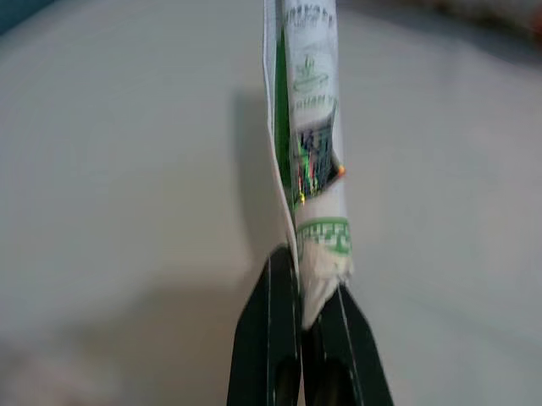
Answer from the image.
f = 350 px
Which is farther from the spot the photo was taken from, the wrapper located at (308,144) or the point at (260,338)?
That would be the wrapper located at (308,144).

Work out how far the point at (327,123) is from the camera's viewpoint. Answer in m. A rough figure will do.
Around 0.10 meters.

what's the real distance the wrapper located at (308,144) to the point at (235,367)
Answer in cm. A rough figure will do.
They're about 6 centimeters apart.

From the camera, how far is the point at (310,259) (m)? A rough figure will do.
About 0.08 meters from the camera.

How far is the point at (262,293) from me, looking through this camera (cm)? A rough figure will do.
I'd say 8 centimeters.

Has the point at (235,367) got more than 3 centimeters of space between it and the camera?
yes

